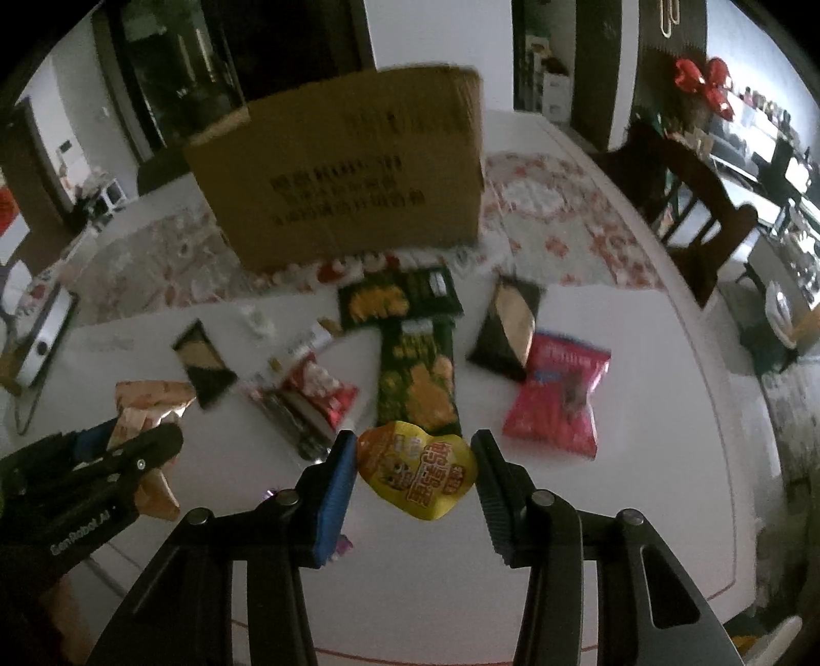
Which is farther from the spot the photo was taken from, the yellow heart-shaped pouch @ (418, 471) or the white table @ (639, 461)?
the white table
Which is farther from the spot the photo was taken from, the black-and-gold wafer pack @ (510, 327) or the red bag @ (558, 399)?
the black-and-gold wafer pack
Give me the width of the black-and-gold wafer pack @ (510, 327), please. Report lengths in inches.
1.4 in
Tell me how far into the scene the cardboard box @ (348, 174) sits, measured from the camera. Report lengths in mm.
201 mm
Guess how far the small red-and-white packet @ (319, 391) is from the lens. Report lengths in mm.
183 mm
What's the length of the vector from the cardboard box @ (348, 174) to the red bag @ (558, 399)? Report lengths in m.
0.207 m
